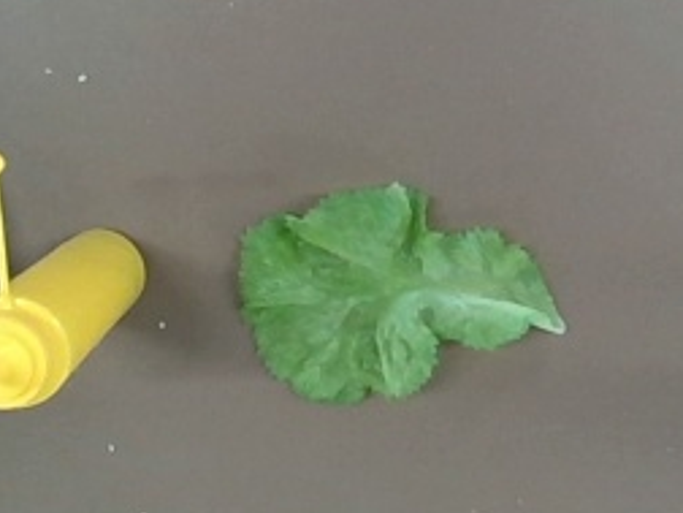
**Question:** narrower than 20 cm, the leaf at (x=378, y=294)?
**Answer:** Yep.

